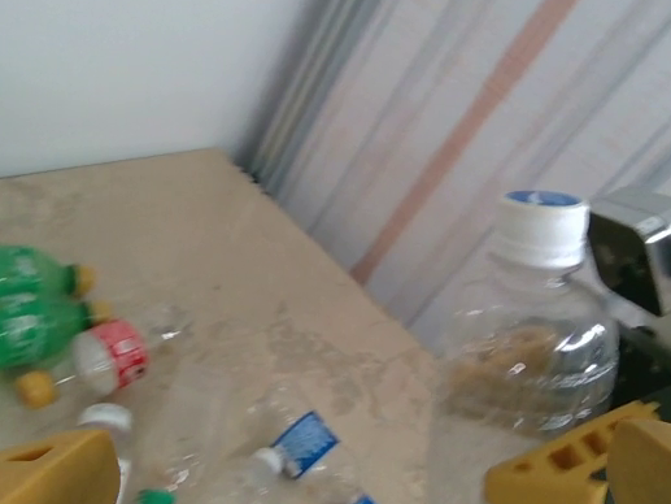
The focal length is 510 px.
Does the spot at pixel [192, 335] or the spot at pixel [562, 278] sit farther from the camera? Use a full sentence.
Between the spot at pixel [192, 335] and the spot at pixel [562, 278], the greater distance from the camera belongs to the spot at pixel [192, 335].

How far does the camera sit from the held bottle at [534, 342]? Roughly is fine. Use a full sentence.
In camera coordinates, the held bottle at [534, 342] has a depth of 176mm.

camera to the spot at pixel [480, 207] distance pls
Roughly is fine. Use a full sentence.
The spot at pixel [480, 207] sits 728mm from the camera.

